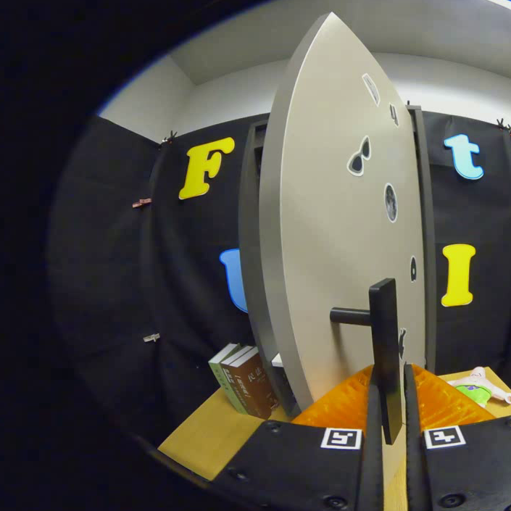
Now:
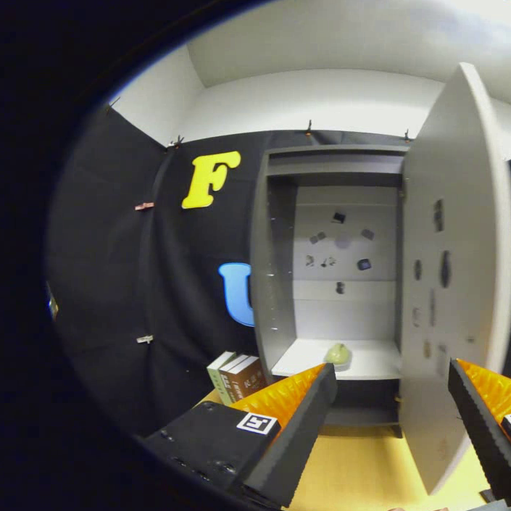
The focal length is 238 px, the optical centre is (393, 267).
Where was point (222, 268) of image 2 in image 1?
[223, 256]
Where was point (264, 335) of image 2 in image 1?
[258, 322]
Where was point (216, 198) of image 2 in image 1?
[212, 185]
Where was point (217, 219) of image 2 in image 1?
[215, 207]
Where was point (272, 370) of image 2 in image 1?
[273, 360]
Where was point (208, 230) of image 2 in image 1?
[206, 219]
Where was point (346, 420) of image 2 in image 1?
hidden
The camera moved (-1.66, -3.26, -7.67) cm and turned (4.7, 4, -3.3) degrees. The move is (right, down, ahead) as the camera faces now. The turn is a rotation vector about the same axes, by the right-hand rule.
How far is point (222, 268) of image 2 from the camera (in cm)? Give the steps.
Match in image 1: (223, 256)
Lens distortion: too large to triangulate
Depth ≈ 74.1 cm
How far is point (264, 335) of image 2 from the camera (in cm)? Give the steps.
Match in image 1: (258, 322)
Lens distortion: too large to triangulate
Depth ≈ 48.1 cm
